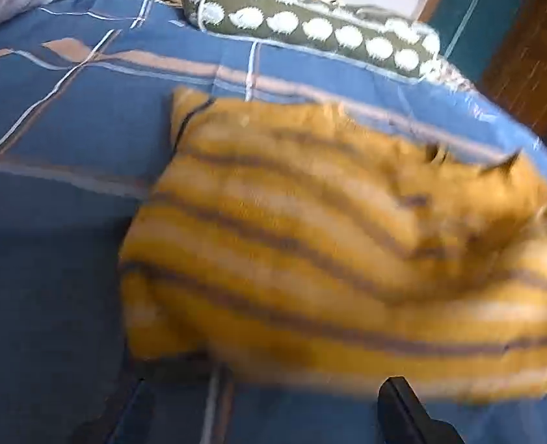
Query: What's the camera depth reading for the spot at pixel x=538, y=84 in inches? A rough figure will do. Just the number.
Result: 91
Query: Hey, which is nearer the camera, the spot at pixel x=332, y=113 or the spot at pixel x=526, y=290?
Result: spot at pixel x=526, y=290
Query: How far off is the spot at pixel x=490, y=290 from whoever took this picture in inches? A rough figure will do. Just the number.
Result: 8
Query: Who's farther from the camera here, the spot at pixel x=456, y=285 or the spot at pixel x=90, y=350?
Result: spot at pixel x=456, y=285
